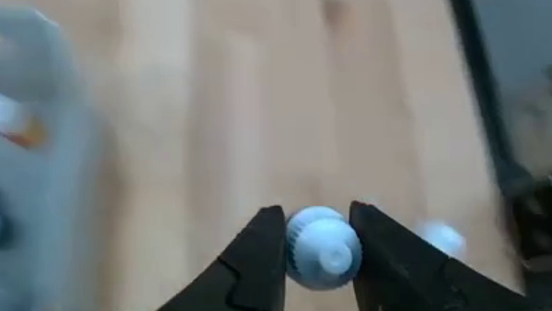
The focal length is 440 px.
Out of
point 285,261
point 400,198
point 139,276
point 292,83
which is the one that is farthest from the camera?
point 292,83

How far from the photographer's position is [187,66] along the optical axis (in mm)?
284

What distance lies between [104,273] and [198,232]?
5.3 cm

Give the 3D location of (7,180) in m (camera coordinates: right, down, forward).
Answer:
(-0.151, 0.014, 0.246)

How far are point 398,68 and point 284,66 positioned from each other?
0.253 feet

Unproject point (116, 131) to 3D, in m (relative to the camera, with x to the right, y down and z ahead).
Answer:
(-0.096, -0.014, 0.264)

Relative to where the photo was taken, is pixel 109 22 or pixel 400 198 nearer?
pixel 400 198

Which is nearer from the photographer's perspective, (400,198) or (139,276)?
(139,276)

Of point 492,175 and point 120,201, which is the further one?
point 492,175

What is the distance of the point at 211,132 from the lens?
26.9 cm

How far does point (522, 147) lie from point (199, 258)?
0.701 ft

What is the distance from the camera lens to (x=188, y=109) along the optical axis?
0.273 meters

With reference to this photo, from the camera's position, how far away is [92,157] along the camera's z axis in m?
0.257

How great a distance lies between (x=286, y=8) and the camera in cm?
30.6

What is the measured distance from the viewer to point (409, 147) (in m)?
0.274

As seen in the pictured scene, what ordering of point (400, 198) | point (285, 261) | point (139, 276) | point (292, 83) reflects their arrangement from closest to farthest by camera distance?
point (285, 261)
point (139, 276)
point (400, 198)
point (292, 83)

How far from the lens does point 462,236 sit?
0.257 metres

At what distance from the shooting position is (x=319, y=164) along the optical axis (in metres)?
0.266

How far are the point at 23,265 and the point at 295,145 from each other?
0.533ft

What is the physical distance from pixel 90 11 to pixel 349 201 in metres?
0.212

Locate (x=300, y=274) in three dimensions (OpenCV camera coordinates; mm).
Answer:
(5, 24, 90)

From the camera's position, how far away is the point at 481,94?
0.959 feet

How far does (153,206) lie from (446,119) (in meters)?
0.189
